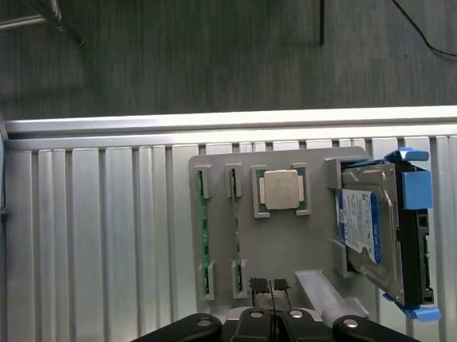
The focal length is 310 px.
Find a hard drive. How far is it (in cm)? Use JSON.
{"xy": [382, 219], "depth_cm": 24.0}
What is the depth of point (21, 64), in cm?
119.5
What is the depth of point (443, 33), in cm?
125.5
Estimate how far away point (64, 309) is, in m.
0.362
